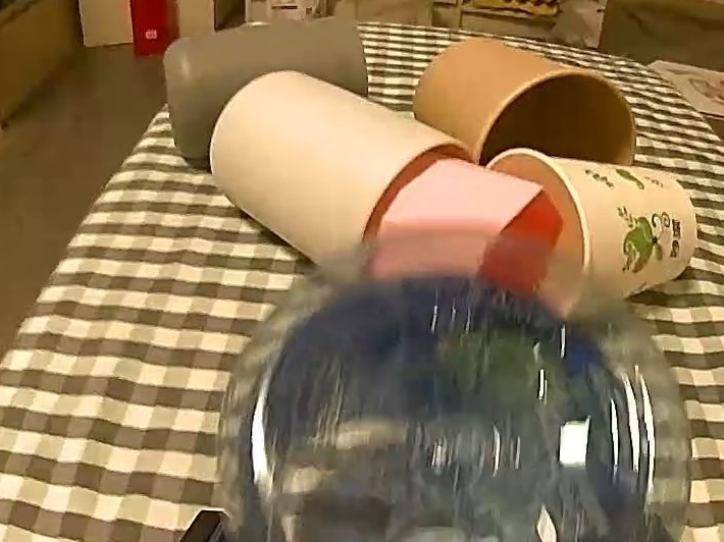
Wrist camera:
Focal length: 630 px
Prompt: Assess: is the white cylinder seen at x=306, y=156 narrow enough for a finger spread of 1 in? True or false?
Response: False.

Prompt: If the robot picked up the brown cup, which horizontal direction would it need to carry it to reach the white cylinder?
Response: Left.

